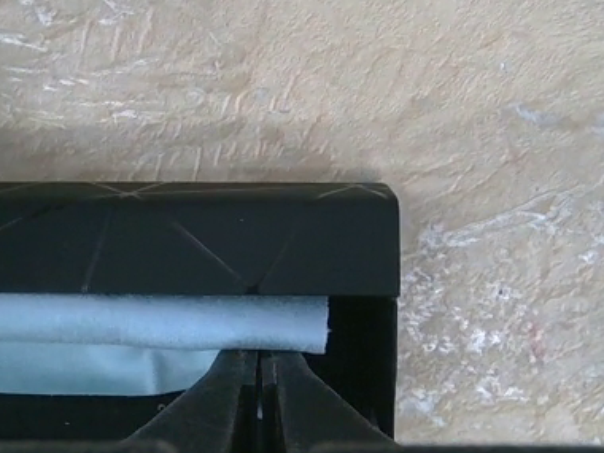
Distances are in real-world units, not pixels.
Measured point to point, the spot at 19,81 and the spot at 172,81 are 0.036 m apart.
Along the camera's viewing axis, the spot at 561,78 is 0.140 m out.
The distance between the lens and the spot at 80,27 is 0.139 m.
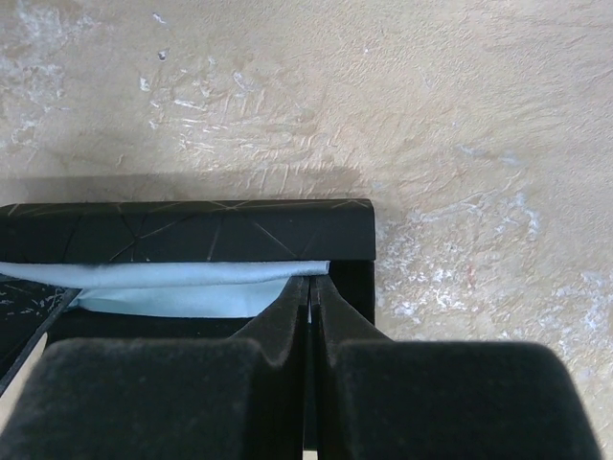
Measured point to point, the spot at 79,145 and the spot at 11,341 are 0.084 m apart.
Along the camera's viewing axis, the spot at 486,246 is 0.161 m out.
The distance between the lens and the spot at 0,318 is 0.142 m.
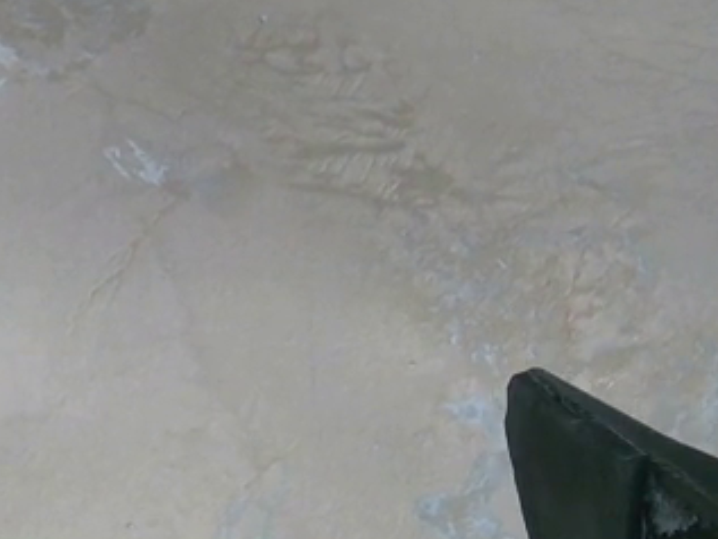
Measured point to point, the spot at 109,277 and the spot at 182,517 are 0.091 m apart.
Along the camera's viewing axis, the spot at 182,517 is 0.311 m out.
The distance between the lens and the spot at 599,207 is 0.342 m.
